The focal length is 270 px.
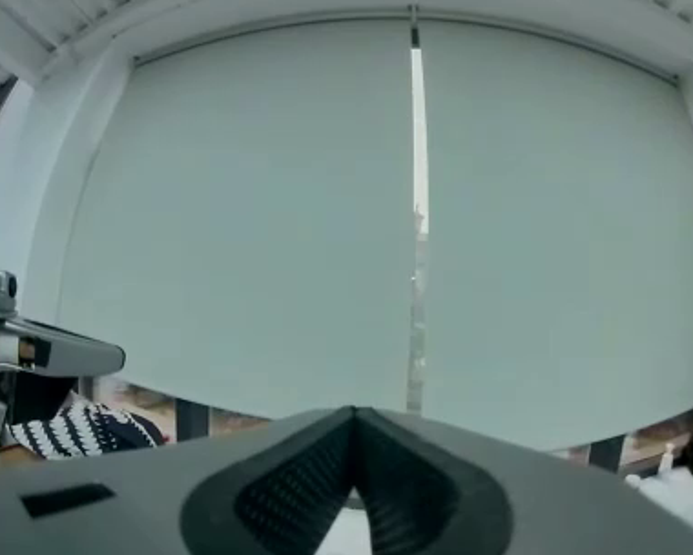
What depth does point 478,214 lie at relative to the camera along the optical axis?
84.7 cm

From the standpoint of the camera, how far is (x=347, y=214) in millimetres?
915

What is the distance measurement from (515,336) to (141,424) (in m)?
1.185

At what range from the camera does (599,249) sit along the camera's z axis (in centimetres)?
77.9

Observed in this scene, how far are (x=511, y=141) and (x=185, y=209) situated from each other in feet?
4.298

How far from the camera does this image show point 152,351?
952 mm

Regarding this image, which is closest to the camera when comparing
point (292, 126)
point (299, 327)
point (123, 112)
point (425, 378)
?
point (425, 378)

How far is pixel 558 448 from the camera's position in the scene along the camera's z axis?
2.248ft

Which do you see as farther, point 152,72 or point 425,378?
point 152,72

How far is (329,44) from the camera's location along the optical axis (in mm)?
1066

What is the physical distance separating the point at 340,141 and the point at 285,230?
39.5cm

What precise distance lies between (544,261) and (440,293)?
386 millimetres

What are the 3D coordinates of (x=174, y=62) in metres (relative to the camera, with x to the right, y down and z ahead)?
(-1.022, -1.240, 1.223)

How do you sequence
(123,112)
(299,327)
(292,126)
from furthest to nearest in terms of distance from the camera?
(123,112), (292,126), (299,327)

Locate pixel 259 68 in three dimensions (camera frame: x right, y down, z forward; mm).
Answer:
(-422, -988, 1097)

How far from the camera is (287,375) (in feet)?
2.816

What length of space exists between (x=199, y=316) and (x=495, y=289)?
101.8cm

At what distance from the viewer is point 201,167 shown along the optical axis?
1044 mm

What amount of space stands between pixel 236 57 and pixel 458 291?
152.1 cm

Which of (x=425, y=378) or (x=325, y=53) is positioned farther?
(x=325, y=53)

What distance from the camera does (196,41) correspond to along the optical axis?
1204 millimetres

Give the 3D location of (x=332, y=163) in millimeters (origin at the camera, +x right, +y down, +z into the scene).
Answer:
(-52, -413, 955)

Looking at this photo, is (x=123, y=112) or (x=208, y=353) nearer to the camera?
(x=208, y=353)
